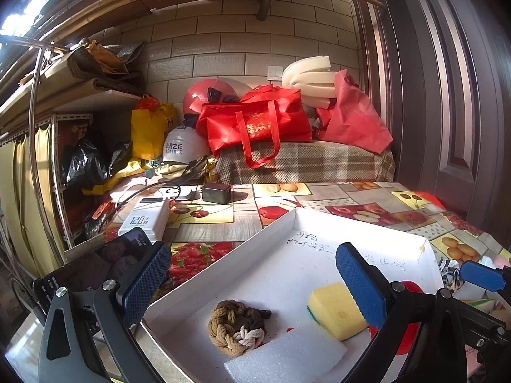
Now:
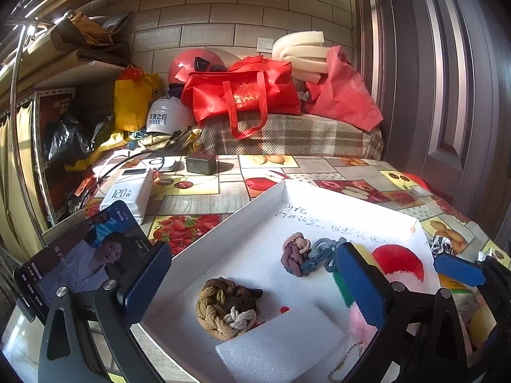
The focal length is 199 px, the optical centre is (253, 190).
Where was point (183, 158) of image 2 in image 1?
[199, 187]
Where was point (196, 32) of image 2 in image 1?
[208, 62]
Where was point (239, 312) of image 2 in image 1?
[248, 330]
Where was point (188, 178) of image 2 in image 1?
[203, 207]
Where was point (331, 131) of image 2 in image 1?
[343, 156]
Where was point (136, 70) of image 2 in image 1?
[152, 100]
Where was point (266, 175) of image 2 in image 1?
[279, 204]
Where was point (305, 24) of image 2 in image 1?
[312, 50]
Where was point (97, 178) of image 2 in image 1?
[115, 204]
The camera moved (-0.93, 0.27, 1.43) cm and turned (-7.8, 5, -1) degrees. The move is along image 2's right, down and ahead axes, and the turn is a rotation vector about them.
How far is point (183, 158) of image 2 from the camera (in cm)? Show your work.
In image 1: (199, 187)
Lens distortion: small
Corrected for the turn = (199, 187) rotated by (7.8, -5, 1) degrees = (179, 158)
Shift in x = 179 - 183 = -4 px, too small to triangulate
Estimated depth ≈ 49.1 cm
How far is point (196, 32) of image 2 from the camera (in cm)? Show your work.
In image 1: (208, 62)
Lens distortion: too large to triangulate
Estimated depth ≈ 72.5 cm
